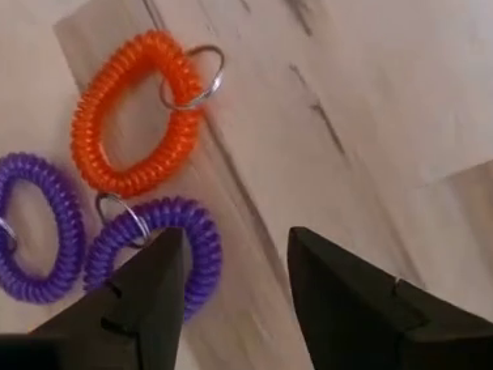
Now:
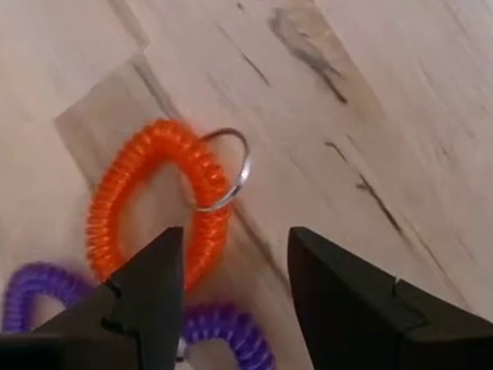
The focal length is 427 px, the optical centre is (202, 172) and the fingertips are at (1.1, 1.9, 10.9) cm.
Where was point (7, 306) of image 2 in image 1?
out of view
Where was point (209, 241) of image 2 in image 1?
[182, 137]
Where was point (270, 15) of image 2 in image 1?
out of view
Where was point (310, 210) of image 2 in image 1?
[268, 126]
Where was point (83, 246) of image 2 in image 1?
[67, 138]
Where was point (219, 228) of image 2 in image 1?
[191, 127]
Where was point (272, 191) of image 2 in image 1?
[239, 104]
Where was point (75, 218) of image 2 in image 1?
[62, 113]
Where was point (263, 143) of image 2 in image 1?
[237, 61]
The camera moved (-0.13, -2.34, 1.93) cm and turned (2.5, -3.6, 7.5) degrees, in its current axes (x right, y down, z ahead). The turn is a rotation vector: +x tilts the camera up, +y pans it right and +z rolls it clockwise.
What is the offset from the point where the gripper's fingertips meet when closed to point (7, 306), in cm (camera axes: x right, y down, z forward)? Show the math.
In image 1: out of view, so can't triangulate
Depth by eye ≈ 15.2 cm
Right of the camera = (x − centre x) × depth / focal length = (7 − 202) × 15.2 / 427 = -6.9 cm
Down from the camera = (y − centre y) × depth / focal length = (306 − 172) × 15.2 / 427 = 4.8 cm
Offset = (right, down, depth) − fingertips = (-6.9, 4.8, 15.2) − (1.1, 1.9, 10.9) = (-8.0, 2.9, 4.3) cm
Is that point where the fingertips would close? no
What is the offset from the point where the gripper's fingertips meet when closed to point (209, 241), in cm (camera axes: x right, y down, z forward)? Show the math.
In image 1: (182, 137)
Lens distortion: small
Corrected for the turn = (182, 137) rotated by (-2.5, 3.6, -7.5) degrees = (206, 157)
Parallax in y = 157 − 241 = -84 px
Pixels from centre = 157 − 172 = -15 px
Depth = (focal length × move down − pixels from centre × move ahead) / parallax = (427 × (-2.34) − (-15) × 1.93) / (-84) = (-999.18 − (-28.95)) / (-84) = -970.23 / (-84) = 11.6 cm
Right of the camera = (x − centre x) × depth / focal length = (209 − 202) × 11.6 / 427 = 0.2 cm
Down from the camera = (y − centre y) × depth / focal length = (241 − 172) × 11.6 / 427 = 1.9 cm
Offset = (right, down, depth) − fingertips = (0.2, 1.9, 11.6) − (1.1, 1.9, 10.9) = (-0.9, 0.0, 0.7) cm
Is that point where the fingertips would close? maybe
